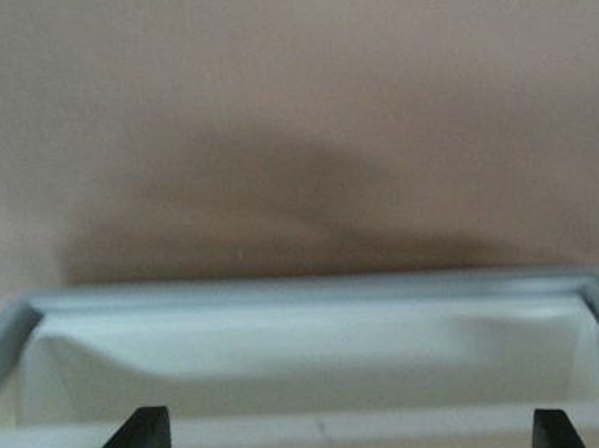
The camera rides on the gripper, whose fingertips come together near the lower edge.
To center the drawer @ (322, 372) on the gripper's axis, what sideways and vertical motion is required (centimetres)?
left by 2.3 centimetres, down by 2.7 centimetres
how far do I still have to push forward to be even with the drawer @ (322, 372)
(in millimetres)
132 millimetres
